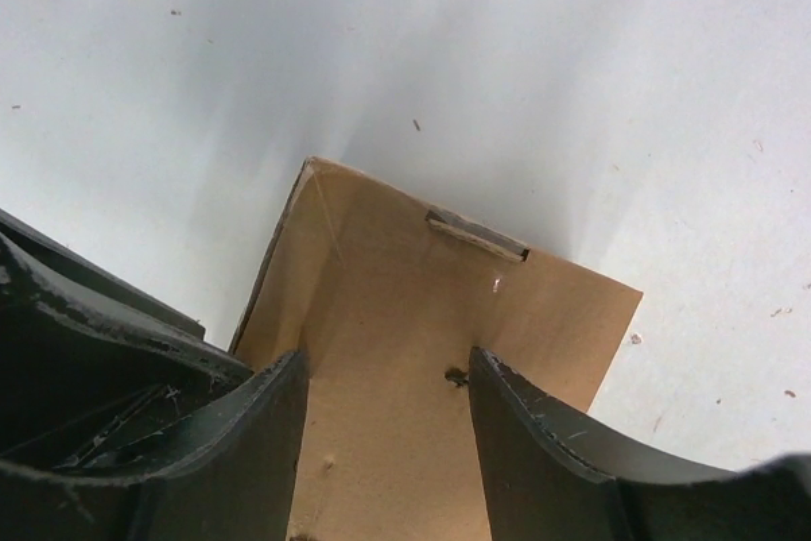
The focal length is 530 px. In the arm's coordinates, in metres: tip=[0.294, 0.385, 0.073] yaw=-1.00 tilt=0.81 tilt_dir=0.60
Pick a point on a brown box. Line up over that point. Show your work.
Brown box: at (381, 283)
Going straight down, the gripper lands at: (386, 360)
Offset right in the image ≈ -0.001 m
Offset up in the image ≈ 0.021 m
Image right, in the arm's axes = (cos(yaw), sin(yaw)) = (cos(-1.00), sin(-1.00)) = (0.540, -0.841)
Image up, in the arm's axes = (-sin(yaw), cos(yaw)) = (0.841, 0.540)
Move = offset right * image right + offset up * image up = -0.001 * (0.540, -0.841) + 0.021 * (0.841, 0.540) = (0.017, 0.012) m
Goal = tip + move = (0.294, 0.385) + (0.017, 0.012) = (0.311, 0.397) m
Distance to move = sqrt(0.017^2 + 0.012^2) = 0.021 m
Lined up already (within 0.02 m)? 0.021 >= 0.02, so no
